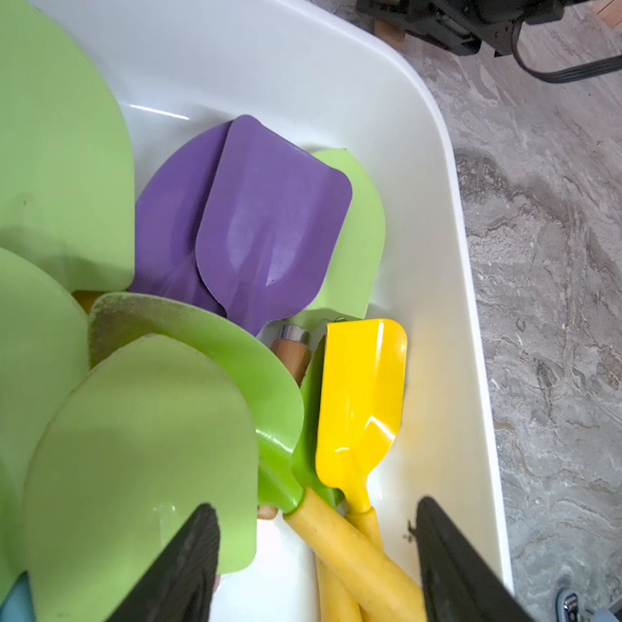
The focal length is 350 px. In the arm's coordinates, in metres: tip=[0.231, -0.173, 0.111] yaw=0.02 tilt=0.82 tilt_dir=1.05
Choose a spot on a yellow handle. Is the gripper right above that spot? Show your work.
Yellow handle: at (379, 584)
Going straight down, the gripper lands at: (225, 460)
Error right in the picture: about 0.060 m
Error up in the picture: about -0.047 m
Picture right, in the arm's axes = (cos(yaw), sin(yaw)) = (cos(0.02), sin(0.02)) = (1.000, 0.020)
Picture up, in the arm's axes = (-sin(yaw), cos(yaw)) = (-0.020, 1.000)
Move = error right * picture right + error up * picture up = 0.060 * (1.000, 0.020) + (-0.047) * (-0.020, 1.000) = (0.061, -0.046) m
New position = tip + move = (0.231, -0.173) + (0.061, -0.046) = (0.292, -0.219) m
Distance to move = sqrt(0.061^2 + (-0.046)^2) = 0.076 m
Lined up (within 0.02 m)? 0.076 >= 0.02, so no
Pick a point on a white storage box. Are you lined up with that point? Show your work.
White storage box: at (196, 63)
Going straight down, the gripper lands at: (225, 460)
Error right in the picture: about -0.034 m
Error up in the picture: about 0.175 m
Picture right, in the arm's axes = (cos(yaw), sin(yaw)) = (cos(0.02), sin(0.02)) = (1.000, 0.020)
Picture up, in the arm's axes = (-sin(yaw), cos(yaw)) = (-0.020, 1.000)
Move = error right * picture right + error up * picture up = -0.034 * (1.000, 0.020) + 0.175 * (-0.020, 1.000) = (-0.038, 0.174) m
New position = tip + move = (0.231, -0.173) + (-0.038, 0.174) = (0.193, 0.001) m
Distance to move = sqrt((-0.038)^2 + 0.174^2) = 0.178 m
Lined up (within 0.02 m)? 0.178 >= 0.02, so no
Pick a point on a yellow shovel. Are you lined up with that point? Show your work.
Yellow shovel: at (365, 346)
Going straight down, the gripper lands at: (225, 460)
Error right in the picture: about 0.067 m
Error up in the picture: about 0.056 m
Picture right, in the arm's axes = (cos(yaw), sin(yaw)) = (cos(0.02), sin(0.02)) = (1.000, 0.020)
Picture up, in the arm's axes = (-sin(yaw), cos(yaw)) = (-0.020, 1.000)
Move = error right * picture right + error up * picture up = 0.067 * (1.000, 0.020) + 0.056 * (-0.020, 1.000) = (0.066, 0.057) m
New position = tip + move = (0.231, -0.173) + (0.066, 0.057) = (0.297, -0.116) m
Distance to move = sqrt(0.066^2 + 0.057^2) = 0.087 m
Lined up (within 0.02 m)? 0.087 >= 0.02, so no
